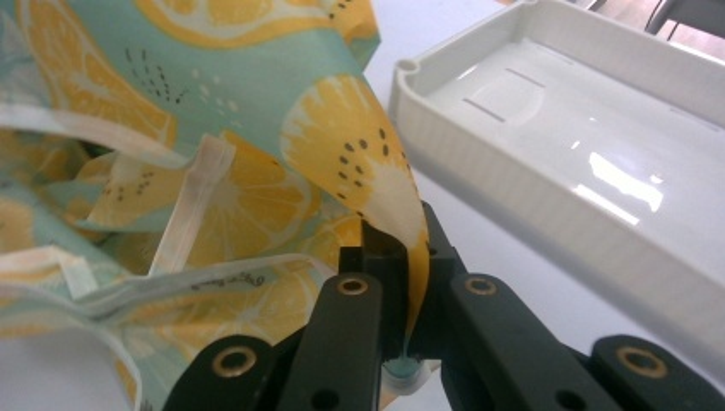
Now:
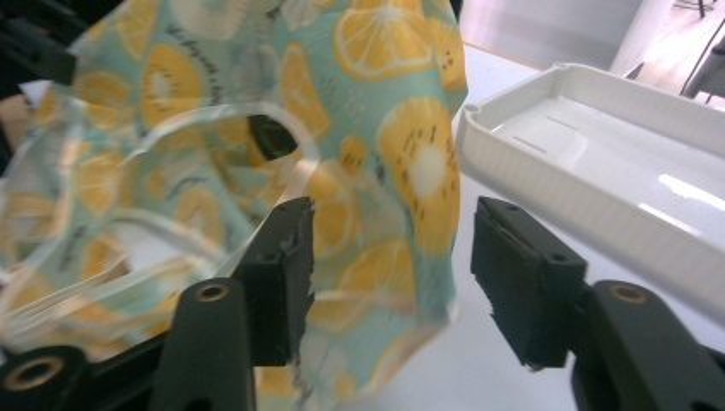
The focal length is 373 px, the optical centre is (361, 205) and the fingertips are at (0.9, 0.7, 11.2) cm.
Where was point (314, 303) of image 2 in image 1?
out of view
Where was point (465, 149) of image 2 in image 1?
[400, 125]
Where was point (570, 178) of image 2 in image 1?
[531, 173]
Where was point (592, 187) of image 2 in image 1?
[558, 187]
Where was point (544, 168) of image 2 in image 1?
[499, 157]
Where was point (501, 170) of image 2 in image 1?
[444, 152]
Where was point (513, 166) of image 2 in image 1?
[459, 149]
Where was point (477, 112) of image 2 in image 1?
[415, 71]
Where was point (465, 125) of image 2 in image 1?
[398, 94]
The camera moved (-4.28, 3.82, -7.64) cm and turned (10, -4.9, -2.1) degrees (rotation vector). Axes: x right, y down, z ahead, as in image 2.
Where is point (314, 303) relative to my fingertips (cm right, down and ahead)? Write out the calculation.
Same point in image 1: out of view, so can't triangulate
Depth ≈ 15.9 cm
Right of the camera = (x - centre x) · depth / focal length = (314 - 361) · 15.9 / 373 = -2.0 cm
Down from the camera = (y - centre y) · depth / focal length = (303 - 205) · 15.9 / 373 = 4.2 cm
From the fingertips = (right, down, depth) - fingertips = (-2.0, 4.2, 15.9) - (0.9, 0.7, 11.2) = (-2.9, 3.5, 4.7) cm
Between the fingers? no
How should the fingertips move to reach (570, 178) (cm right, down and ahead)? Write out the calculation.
Same point in image 1: (531, 173)
Lens distortion: small
With the camera's turn undone = (531, 173) rotated by (-10, 4.9, 2.1) degrees = (571, 245)
Shift in y = 245 - 178 = 67 px
Pixels from centre = 245 - 205 = 40 px
Depth = (focal length · move down - pixels from centre · move ahead) / shift = (373 · 3.82 - 40 · (-7.64)) / 67 = (1424.86 - (-305.6)) / 67 = 1730.46 / 67 = 25.8 cm
Right of the camera = (x - centre x) · depth / focal length = (570 - 361) · 25.8 / 373 = 14.5 cm
Down from the camera = (y - centre y) · depth / focal length = (178 - 205) · 25.8 / 373 = -1.9 cm
From the fingertips = (right, down, depth) - fingertips = (14.5, -1.9, 25.8) - (0.9, 0.7, 11.2) = (13.6, -2.6, 14.6) cm
Between the fingers? no
